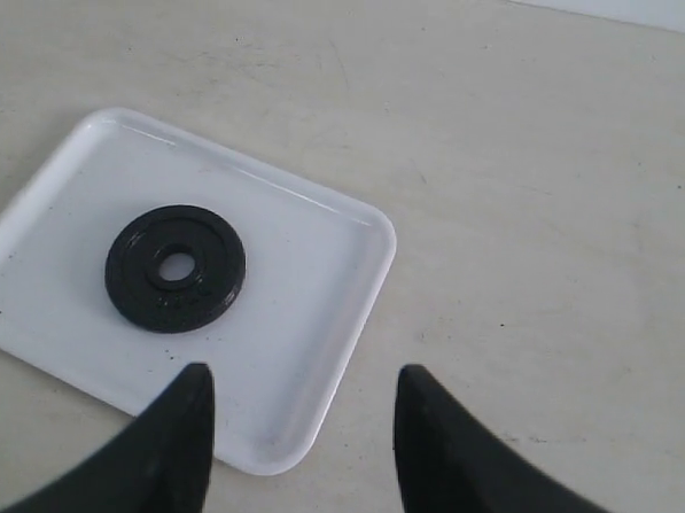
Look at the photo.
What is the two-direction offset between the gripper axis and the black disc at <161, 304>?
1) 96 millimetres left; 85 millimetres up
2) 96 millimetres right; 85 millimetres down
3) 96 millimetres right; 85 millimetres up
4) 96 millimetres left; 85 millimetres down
4) 96 millimetres left; 85 millimetres down
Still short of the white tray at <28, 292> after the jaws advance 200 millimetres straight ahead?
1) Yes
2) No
1) Yes
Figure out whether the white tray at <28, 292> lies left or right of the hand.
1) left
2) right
1) left
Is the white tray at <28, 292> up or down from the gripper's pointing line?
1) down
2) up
1) down
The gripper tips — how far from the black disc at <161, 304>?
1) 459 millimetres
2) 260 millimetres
2) 260 millimetres
